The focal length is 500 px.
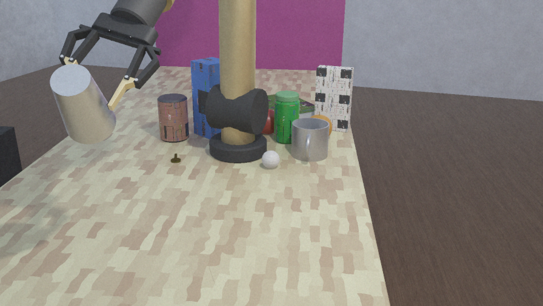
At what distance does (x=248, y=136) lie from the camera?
1.158 meters

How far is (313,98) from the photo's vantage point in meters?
1.652

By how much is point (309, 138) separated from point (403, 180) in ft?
6.035

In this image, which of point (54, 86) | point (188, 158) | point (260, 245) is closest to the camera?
point (54, 86)

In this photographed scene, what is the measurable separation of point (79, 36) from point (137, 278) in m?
0.371

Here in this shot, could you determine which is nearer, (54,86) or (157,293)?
(54,86)

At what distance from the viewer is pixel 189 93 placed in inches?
66.56

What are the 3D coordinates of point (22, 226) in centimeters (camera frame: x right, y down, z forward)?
(-43.5, 12.9, 87.3)

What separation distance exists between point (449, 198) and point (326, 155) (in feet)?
5.450

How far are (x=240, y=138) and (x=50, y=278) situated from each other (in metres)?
0.532

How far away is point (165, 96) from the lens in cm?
125.0

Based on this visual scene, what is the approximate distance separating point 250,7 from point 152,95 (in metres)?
0.712

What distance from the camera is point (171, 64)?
2078 millimetres

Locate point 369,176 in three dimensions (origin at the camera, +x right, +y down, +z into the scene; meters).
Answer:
(0.561, 0.137, 2.858)

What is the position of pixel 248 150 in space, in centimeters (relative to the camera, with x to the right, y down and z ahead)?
(-5.2, -0.5, 113.5)

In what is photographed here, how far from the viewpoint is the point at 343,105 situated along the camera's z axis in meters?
1.322

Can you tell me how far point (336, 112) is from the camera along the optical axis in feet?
4.379

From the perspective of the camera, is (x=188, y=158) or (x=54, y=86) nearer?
(x=54, y=86)

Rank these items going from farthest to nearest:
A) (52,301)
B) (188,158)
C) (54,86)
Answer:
1. (188,158)
2. (52,301)
3. (54,86)

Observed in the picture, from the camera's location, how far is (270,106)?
1439 mm

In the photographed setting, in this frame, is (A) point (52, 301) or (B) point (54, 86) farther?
(A) point (52, 301)

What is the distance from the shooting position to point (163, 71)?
198.7 centimetres

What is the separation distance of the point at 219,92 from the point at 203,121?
6.66 inches
